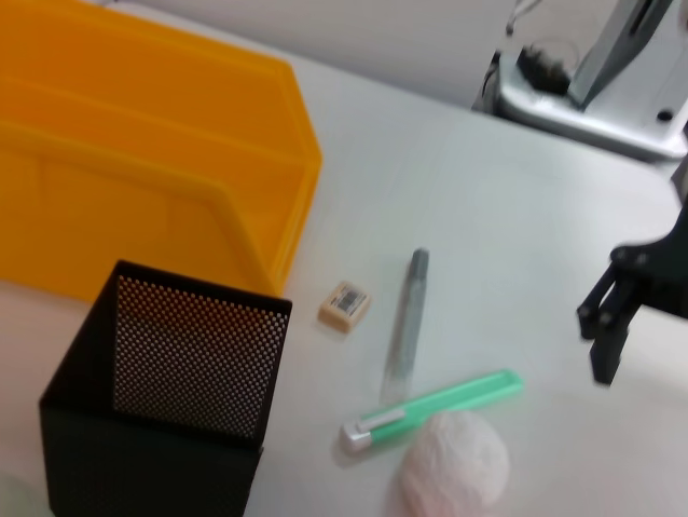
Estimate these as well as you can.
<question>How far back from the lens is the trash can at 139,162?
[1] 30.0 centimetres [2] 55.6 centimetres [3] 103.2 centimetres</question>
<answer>1</answer>
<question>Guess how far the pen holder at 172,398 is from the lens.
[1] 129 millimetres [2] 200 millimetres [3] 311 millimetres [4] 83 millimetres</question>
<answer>3</answer>
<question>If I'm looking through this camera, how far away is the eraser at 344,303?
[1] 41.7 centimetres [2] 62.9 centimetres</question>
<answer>1</answer>
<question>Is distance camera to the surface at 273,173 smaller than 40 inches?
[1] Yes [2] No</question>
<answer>1</answer>
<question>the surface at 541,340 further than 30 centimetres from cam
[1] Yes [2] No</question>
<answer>1</answer>
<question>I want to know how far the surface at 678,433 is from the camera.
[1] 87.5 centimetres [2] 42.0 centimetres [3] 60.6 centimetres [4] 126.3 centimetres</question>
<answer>2</answer>
